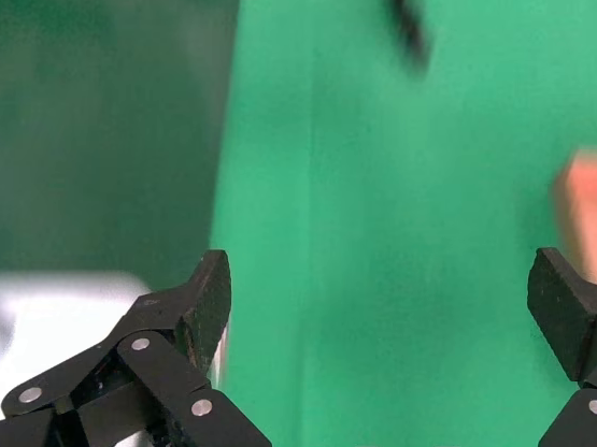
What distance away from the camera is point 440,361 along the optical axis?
1.319ft

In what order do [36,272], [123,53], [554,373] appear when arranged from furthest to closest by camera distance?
[123,53] > [36,272] > [554,373]

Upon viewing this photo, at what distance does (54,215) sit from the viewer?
52.3cm

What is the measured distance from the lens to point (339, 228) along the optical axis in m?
0.478

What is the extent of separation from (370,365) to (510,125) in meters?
0.322

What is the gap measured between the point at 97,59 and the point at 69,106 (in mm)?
78

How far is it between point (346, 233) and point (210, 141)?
0.647 feet

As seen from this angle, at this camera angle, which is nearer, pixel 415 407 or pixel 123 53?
pixel 415 407

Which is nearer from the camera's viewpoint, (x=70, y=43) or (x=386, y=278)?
(x=386, y=278)

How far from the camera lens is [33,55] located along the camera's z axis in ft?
2.104

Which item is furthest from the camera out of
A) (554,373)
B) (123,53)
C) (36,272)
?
(123,53)

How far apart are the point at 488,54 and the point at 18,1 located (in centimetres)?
63.6

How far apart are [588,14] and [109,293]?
2.246ft

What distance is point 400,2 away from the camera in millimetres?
619

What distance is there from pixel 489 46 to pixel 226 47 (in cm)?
33.7

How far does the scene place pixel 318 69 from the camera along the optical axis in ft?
1.918

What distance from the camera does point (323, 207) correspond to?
49.1 centimetres

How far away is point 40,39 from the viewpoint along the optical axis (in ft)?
2.149

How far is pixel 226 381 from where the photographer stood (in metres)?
0.417

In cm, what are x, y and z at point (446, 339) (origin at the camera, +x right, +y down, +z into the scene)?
(13.5, 10.5, 41.1)

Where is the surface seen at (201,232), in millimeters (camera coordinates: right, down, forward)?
(-98, 10, 497)

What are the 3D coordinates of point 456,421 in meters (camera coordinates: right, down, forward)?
(0.132, 0.167, 0.375)
